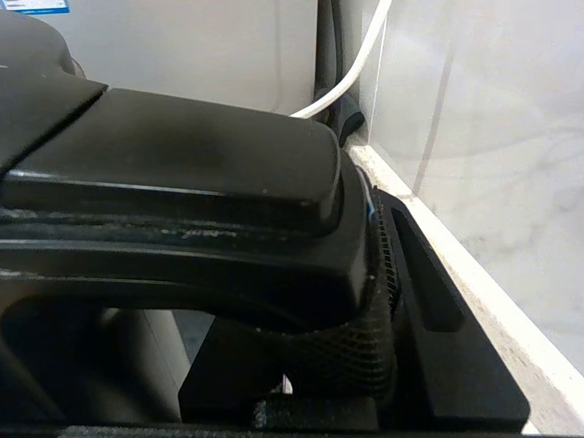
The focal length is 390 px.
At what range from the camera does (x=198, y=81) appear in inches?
15.65

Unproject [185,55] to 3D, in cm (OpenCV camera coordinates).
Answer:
(-10.2, -15.8, 37.9)

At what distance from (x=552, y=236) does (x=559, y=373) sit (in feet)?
0.275

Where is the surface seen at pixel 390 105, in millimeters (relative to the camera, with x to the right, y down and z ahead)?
(93, -107, 366)

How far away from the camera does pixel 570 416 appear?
22.0 centimetres

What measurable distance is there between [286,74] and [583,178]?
31.1 centimetres

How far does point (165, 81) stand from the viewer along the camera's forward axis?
385 millimetres

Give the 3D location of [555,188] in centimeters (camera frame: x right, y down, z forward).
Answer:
(15.0, -1.7, 21.6)

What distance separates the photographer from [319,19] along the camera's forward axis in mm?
432

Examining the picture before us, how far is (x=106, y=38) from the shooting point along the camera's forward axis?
0.346 metres

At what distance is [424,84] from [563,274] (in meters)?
0.175

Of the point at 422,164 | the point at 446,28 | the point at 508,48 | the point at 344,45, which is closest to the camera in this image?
the point at 508,48

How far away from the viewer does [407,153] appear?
352 millimetres

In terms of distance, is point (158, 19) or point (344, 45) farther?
point (344, 45)

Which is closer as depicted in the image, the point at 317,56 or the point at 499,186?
the point at 499,186

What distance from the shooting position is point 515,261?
0.255m

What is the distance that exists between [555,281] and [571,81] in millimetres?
114

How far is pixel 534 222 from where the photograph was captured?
9.20 inches

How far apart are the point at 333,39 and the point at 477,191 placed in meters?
0.259

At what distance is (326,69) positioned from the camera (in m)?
0.450

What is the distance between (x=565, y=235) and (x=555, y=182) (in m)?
0.030

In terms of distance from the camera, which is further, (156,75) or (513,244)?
(156,75)

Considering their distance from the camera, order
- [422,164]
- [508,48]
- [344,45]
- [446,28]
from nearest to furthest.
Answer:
[508,48], [446,28], [422,164], [344,45]
